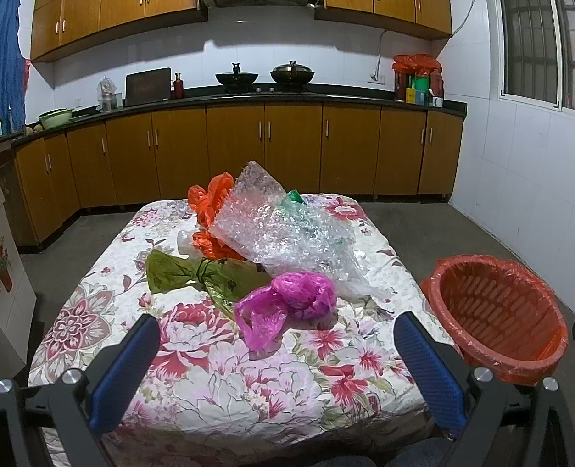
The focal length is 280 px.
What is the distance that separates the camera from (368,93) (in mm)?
2166

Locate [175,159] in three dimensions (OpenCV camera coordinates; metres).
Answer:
(-0.747, -0.499, 1.750)

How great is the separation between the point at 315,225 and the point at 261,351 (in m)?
0.191

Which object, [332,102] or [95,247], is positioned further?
[332,102]

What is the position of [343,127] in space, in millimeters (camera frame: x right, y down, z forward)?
(374, -710, 1770)

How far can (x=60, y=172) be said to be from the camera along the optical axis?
150.8 cm

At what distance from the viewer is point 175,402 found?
0.227 metres

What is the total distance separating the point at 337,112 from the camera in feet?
5.650

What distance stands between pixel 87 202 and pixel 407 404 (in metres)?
2.325

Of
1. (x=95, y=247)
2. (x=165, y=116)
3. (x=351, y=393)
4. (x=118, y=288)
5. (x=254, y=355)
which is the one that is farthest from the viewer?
(x=165, y=116)

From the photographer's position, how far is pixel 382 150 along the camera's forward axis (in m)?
1.869

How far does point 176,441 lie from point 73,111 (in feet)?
9.434

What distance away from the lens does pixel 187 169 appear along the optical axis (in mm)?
1791

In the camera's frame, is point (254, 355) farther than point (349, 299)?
No

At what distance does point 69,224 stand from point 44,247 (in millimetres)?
340

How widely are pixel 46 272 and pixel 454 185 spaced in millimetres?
2980

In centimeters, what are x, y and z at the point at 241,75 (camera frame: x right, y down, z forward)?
(-31.1, -109.2, 171.0)

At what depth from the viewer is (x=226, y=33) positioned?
6.039 feet

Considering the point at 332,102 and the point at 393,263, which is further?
the point at 332,102

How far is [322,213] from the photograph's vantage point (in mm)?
418

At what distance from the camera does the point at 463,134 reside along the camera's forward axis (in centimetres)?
182.3

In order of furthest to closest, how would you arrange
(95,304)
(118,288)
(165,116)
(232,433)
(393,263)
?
1. (165,116)
2. (393,263)
3. (118,288)
4. (95,304)
5. (232,433)

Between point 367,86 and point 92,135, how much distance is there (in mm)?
2243
